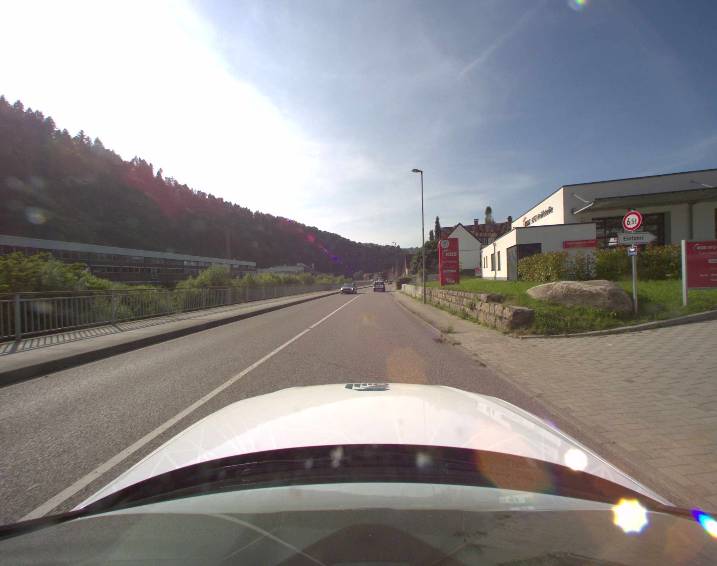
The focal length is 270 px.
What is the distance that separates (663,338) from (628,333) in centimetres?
56

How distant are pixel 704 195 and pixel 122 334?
27.3m

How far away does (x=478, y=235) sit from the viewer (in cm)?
4639

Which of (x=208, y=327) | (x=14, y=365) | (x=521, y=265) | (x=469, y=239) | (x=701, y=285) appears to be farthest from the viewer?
(x=469, y=239)

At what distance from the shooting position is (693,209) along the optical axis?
1601 cm

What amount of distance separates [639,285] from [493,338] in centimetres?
497

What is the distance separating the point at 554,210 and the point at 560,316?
17060mm

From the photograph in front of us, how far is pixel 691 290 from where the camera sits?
21.4ft

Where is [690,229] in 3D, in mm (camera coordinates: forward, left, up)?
(16037, -19556, 3042)

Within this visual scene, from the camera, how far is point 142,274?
210 feet

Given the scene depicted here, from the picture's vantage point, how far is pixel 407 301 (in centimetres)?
1921

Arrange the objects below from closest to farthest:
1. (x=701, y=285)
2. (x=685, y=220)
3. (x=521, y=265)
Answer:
(x=701, y=285)
(x=521, y=265)
(x=685, y=220)

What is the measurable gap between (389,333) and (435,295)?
7691 mm

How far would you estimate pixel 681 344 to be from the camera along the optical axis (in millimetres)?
4590

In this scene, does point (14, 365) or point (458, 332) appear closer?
point (14, 365)

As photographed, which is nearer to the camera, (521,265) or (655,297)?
(655,297)

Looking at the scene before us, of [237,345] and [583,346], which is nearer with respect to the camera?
[583,346]

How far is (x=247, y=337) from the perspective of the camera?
7792 millimetres

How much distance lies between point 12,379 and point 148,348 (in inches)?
91.2

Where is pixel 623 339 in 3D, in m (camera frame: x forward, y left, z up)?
(5.25, -5.09, -1.13)

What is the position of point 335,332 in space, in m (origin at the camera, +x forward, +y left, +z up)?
(8.29, 0.85, -1.56)

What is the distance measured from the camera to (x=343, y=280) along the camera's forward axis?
59.5m

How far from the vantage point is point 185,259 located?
7742 cm
